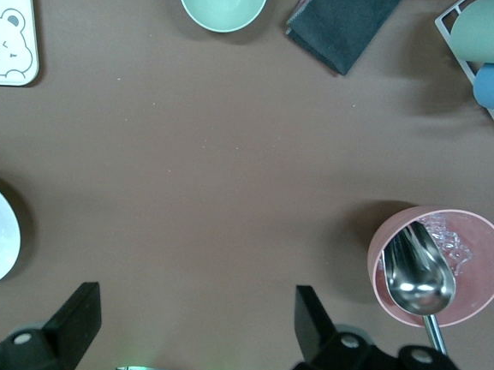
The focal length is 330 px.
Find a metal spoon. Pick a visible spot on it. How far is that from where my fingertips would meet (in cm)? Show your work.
Where the fingertips would meet: at (200, 292), depth ≈ 16.4 cm
Metal spoon: at (416, 277), depth ≈ 52.3 cm
Ahead = object depth − fingertip depth = 52.3 − 16.4 = 35.9 cm
Right of the fingertips ≈ 32.0 cm
Down from the fingertips ≈ 10.9 cm
Straight-line distance = √(ahead² + right² + down²) = √(35.9² + 32.0² + 10.9²) = 49.3 cm
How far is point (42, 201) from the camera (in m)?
0.574
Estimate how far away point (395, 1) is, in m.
0.475
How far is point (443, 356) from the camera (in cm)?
9.6
